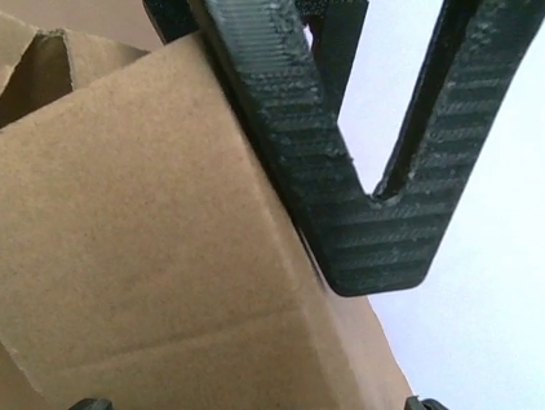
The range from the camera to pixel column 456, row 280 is 0.510 metres.
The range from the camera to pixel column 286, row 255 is 0.076 metres.
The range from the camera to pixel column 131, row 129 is 0.077 metres.
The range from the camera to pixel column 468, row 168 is 0.078 metres.
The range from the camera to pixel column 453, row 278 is 0.511 metres.
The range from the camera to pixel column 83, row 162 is 0.080 metres.
